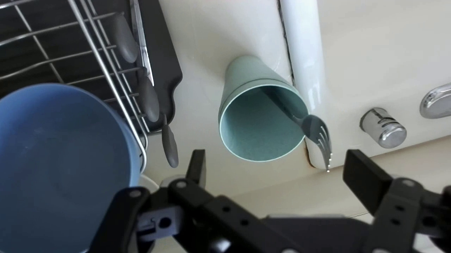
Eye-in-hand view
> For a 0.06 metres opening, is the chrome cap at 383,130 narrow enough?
Yes
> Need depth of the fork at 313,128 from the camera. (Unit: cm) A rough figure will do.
24 centimetres
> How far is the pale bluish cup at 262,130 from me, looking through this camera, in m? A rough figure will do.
0.30 metres
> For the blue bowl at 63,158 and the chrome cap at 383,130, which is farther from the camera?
The chrome cap
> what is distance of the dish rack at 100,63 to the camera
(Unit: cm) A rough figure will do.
23 centimetres
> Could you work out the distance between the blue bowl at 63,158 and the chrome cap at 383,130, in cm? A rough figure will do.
43 centimetres
